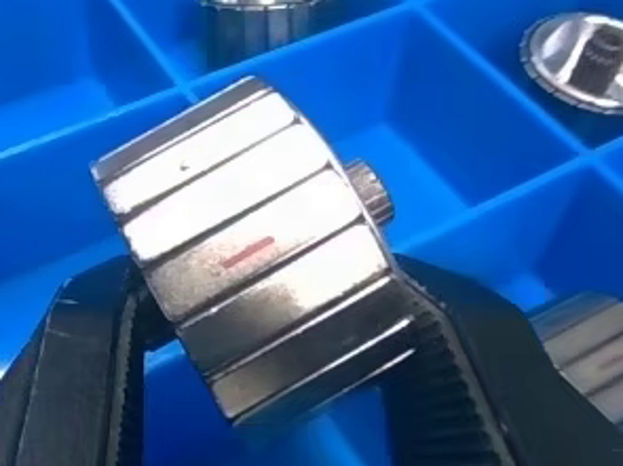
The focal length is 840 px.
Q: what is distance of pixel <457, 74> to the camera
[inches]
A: 6.7 inches
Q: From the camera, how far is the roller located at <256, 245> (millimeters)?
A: 83 millimeters
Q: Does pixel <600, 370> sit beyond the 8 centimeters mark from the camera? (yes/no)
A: yes
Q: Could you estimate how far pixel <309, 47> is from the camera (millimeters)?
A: 163 millimeters
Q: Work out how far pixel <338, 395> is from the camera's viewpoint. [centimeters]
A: 8.6 centimeters
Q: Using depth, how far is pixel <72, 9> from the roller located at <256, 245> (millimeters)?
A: 117 millimeters
